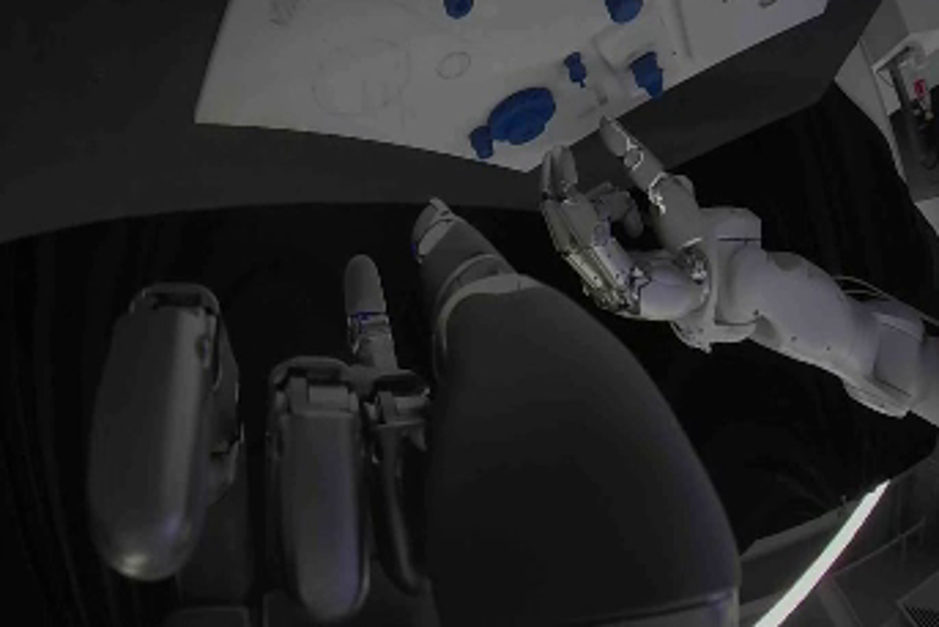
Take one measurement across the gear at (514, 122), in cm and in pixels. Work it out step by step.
True size ≈ 5.8 cm
Edges: (495, 142), (545, 92)
Size in the image = √((545 - 495)² + (142 - 92)²) = 71 px
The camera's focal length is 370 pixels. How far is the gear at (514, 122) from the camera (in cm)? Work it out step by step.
Depth = focal length · true size / size in the image = 370 · 5.8 / 71 = 30.2 cm
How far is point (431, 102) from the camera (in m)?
0.254
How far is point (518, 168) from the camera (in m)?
0.451
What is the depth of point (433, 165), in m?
0.371
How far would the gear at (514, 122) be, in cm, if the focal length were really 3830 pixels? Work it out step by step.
Depth = focal length · true size / size in the image = 3830 · 5.8 / 71 = 312.9 cm
